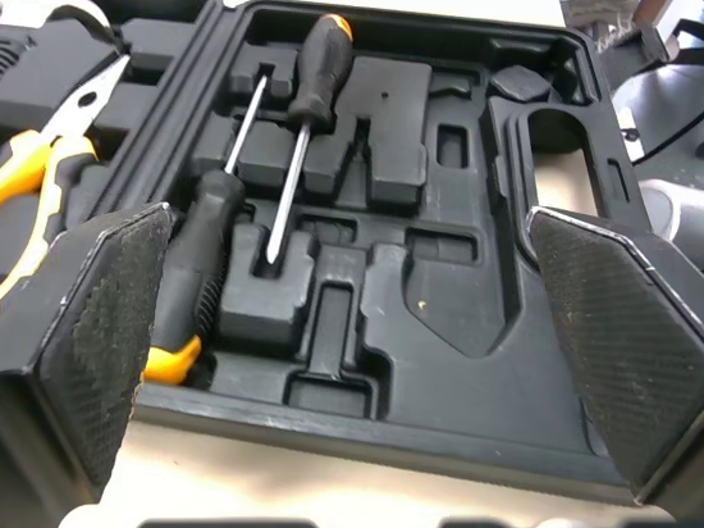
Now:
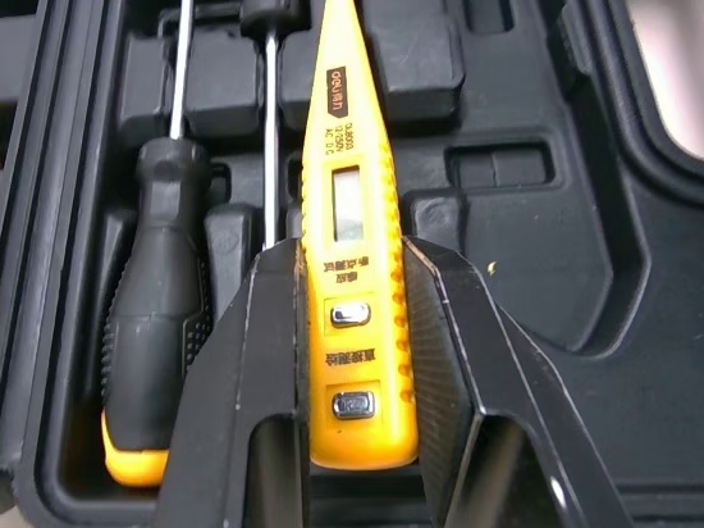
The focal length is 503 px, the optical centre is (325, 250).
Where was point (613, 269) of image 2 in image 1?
[505, 320]
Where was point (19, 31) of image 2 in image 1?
[143, 92]
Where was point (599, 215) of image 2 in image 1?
[502, 286]
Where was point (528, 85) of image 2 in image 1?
[469, 202]
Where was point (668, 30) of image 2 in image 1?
[569, 193]
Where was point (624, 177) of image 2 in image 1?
[516, 257]
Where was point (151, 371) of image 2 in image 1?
[174, 300]
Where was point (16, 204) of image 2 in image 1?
[110, 185]
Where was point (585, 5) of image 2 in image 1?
[509, 157]
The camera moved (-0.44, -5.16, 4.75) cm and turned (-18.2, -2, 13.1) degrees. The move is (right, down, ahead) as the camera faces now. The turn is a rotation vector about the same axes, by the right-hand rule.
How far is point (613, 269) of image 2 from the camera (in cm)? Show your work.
Match in image 1: (505, 320)
Lens distortion: small
Corrected for the turn = (505, 320) rotated by (18.2, 2, -13.1) degrees = (522, 113)
Parallax in y = 113 - 269 = -156 px
Pixels from centre = 113 - 250 = -137 px
Depth = (focal length * move down - pixels from centre * move ahead) / parallax = (503 * (-5.16) - (-137) * 4.75) / (-156) = (-2595.48 - (-650.75)) / (-156) = -1944.73 / (-156) = 12.5 cm
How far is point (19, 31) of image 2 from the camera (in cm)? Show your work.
Match in image 1: (143, 92)
Lens distortion: small
Corrected for the turn = (143, 92) rotated by (18.2, 2, -13.1) degrees = (81, -51)
Parallax in y = -51 - 31 = -82 px
Pixels from centre = -51 - 250 = -301 px
Depth = (focal length * move down - pixels from centre * move ahead) / parallax = (503 * (-5.16) - (-301) * 4.75) / (-82) = (-2595.48 - (-1429.75)) / (-82) = -1165.73 / (-82) = 14.2 cm
